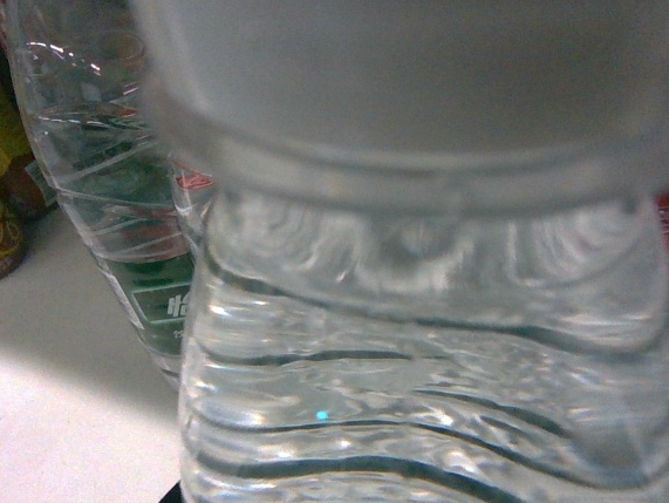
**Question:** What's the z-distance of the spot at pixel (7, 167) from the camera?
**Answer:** around 32.4cm

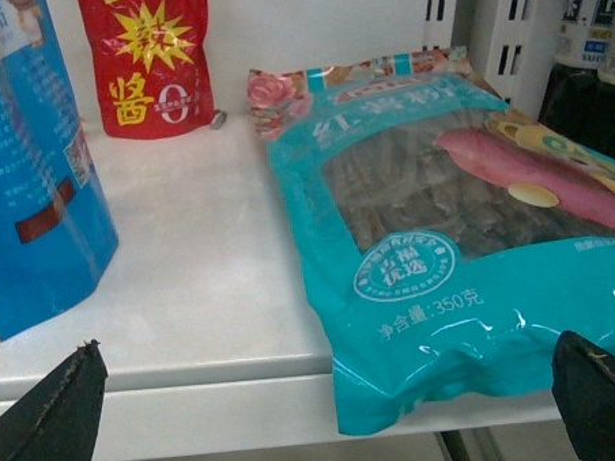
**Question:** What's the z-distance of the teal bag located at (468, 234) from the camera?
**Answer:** around 23.2cm

